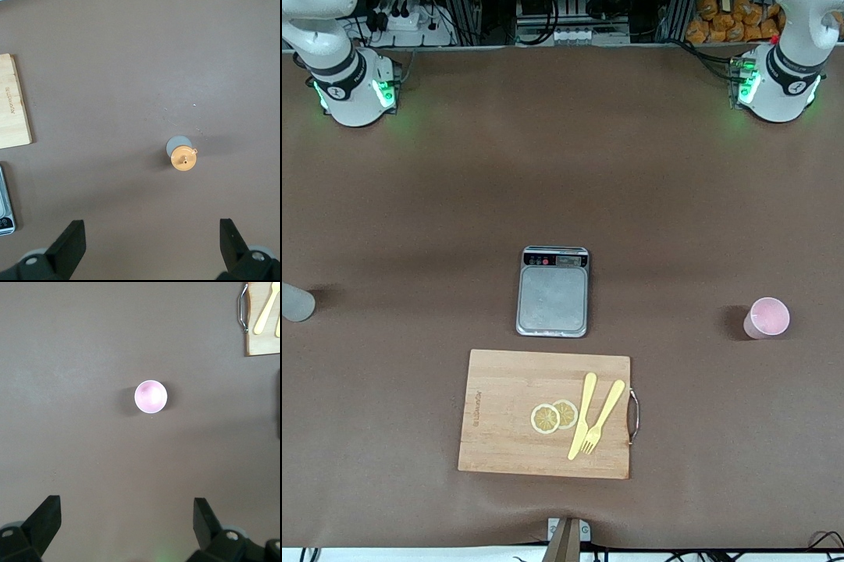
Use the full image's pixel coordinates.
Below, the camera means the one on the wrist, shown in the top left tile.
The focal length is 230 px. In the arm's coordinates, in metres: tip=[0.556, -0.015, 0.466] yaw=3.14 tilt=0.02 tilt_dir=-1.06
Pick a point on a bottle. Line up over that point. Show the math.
Bottle: pixel (183, 157)
Where the gripper would land: (165, 144)
Gap right in the picture ≈ 0.041 m
Gap up in the picture ≈ -0.008 m
Picture right, in the arm's axes = (cos(yaw), sin(yaw)) = (cos(3.14), sin(3.14)) = (-1.000, 0.002)
Picture up, in the arm's axes = (-sin(yaw), cos(yaw)) = (-0.002, -1.000)
Move = gap right × picture right + gap up × picture up = 0.041 × (-1.000, 0.002) + (-0.008) × (-0.002, -1.000) = (-0.041, 0.008) m
New position = tip + move = (0.556, -0.015) + (-0.041, 0.008) = (0.515, -0.007) m
Distance to move = √((-0.041)² + 0.008²) = 0.042 m
Already lined up (within 0.02 m)? 0.042 ≥ 0.02, so no
